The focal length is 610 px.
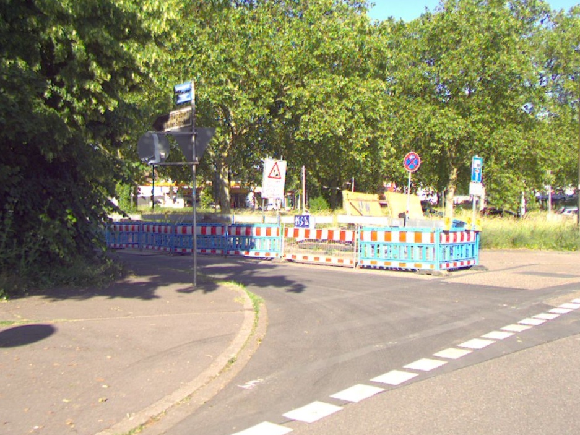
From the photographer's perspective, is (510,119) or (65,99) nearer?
(65,99)

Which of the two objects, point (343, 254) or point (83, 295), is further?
point (343, 254)

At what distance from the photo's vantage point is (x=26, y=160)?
11193 mm

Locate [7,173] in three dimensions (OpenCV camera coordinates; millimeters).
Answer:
(-4670, -700, 9598)

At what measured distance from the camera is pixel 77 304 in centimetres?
807

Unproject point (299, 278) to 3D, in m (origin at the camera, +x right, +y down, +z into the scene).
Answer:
(0.17, 1.28, 13.63)

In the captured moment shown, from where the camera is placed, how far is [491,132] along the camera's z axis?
5097 cm

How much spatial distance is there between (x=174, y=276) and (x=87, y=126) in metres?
3.64

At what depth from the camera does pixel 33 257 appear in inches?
391

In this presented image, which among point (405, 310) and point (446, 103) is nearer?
point (405, 310)

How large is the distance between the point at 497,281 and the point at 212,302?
6791 mm

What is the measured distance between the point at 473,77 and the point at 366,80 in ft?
65.7

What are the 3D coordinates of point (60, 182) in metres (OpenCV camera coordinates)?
(-4.25, -0.63, 10.88)

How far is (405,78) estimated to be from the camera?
44.2 meters

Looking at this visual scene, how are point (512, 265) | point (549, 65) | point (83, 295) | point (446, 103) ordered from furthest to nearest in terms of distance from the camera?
point (446, 103), point (549, 65), point (512, 265), point (83, 295)

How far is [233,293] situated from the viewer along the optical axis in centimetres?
1032

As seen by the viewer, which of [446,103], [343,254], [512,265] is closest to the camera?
[512,265]

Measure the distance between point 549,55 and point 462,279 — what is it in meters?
35.5

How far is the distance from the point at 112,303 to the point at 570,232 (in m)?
19.6

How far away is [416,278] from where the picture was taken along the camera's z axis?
14.1 metres

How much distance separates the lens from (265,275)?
13908mm

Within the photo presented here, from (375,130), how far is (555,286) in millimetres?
22060

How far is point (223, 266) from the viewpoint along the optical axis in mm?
16262
